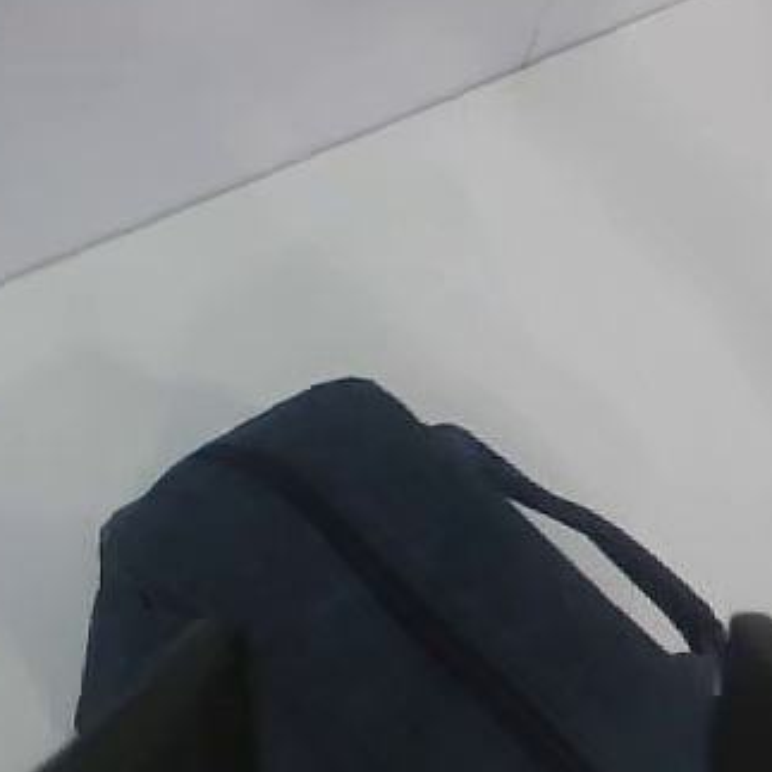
Projected onto the approach axis, the distance from the fingertips to the bag near x=419, y=715 comes to 0.19 m.
To center the bag near x=419, y=715 on the tool axis, the gripper moves 0.02 m to the left and 0.14 m down.
